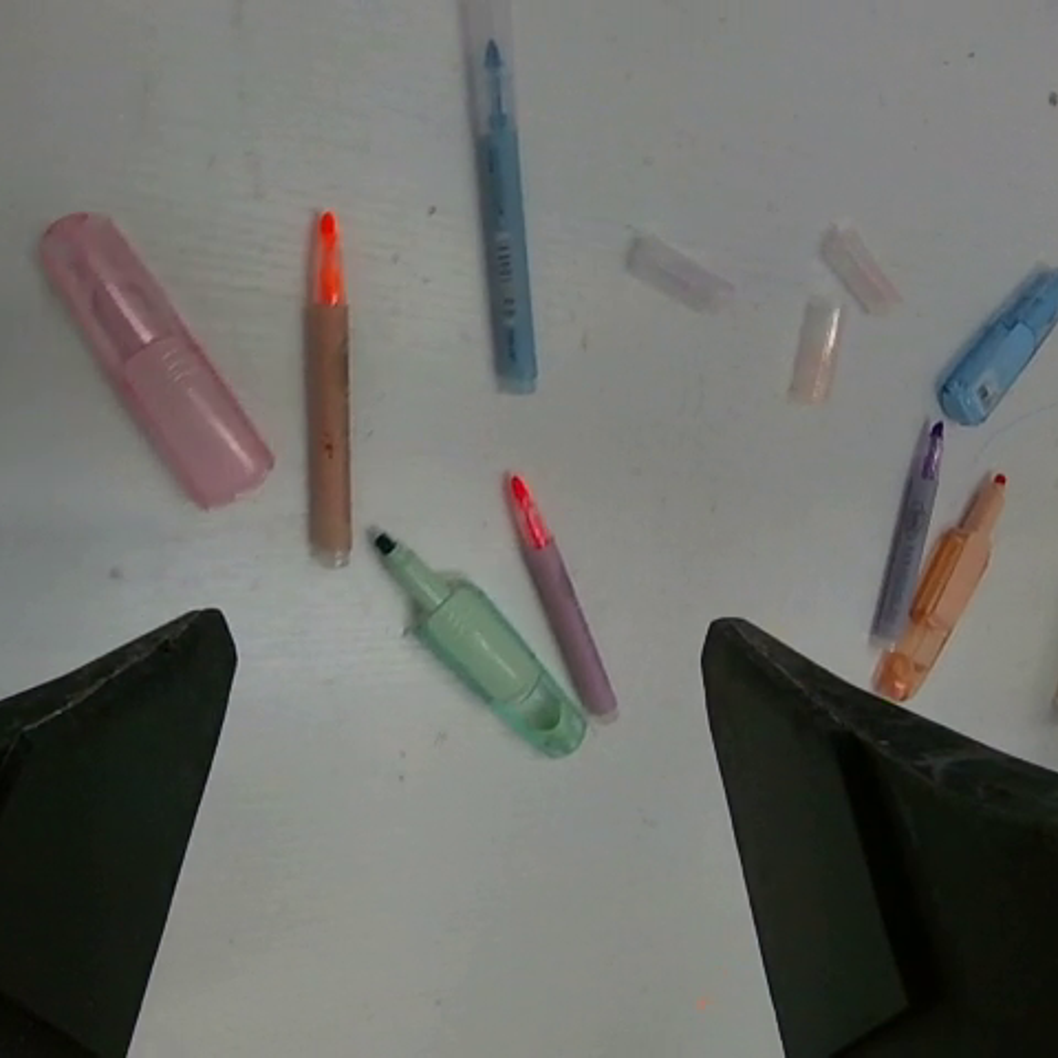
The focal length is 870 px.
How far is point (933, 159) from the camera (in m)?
0.349
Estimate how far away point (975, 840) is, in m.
0.066
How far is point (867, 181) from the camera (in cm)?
33.7
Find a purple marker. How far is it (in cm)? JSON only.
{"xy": [547, 571], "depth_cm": 30.8}
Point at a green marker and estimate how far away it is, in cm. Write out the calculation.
Location: (459, 622)
Edge pixels: (449, 667), (501, 616)
Size in pixels = sqrt((501 - 449)^2 + (667 - 616)^2) = 73 px
Actual size ≈ 2.5 cm
Depth = focal length * actual size / size in pixels = 870 * 2.5 / 73 = 29.8 cm
